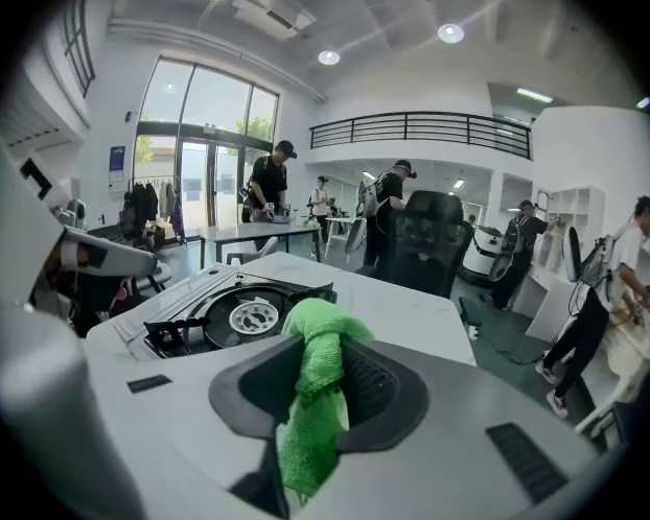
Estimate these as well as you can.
(1) The stove at column 232, row 315: more than 9 cm from the lens or not?
Solution: Yes.
(2) Tell me how far into the scene pixel column 194, row 211 sits, measured from the camera. Reply in plain English.
Solution: Pixel column 194, row 211 lies at roughly 296 cm from the camera.
(3) What's the distance between the stove at column 232, row 315 and pixel column 333, row 147? Reply in plain English.
Solution: The distance from the stove at column 232, row 315 to pixel column 333, row 147 is 512 cm.
(4) I'm trying to figure out how much farther back pixel column 237, row 175 is than pixel column 258, row 198. Any idea? Reply in plain English.
Solution: Along the optical axis, pixel column 237, row 175 is offset behind pixel column 258, row 198 by 178 cm.
(5) Tell me the distance between the camera and pixel column 333, row 147. Reply in plain English.
Solution: The z-distance from the camera to pixel column 333, row 147 is 403 cm.
(6) Calculate the distance from pixel column 194, row 211 to pixel column 237, row 175. Reply in plain English.
Solution: Pixel column 237, row 175 lies at a distance from pixel column 194, row 211 of about 140 cm.
(7) is pixel column 430, row 327 behind pixel column 414, row 305 depth-wise
Solution: No.
(8) What's the camera's distance to pixel column 242, row 137? Reply in plain English.
Solution: The image puts pixel column 242, row 137 at a depth of 315 cm.
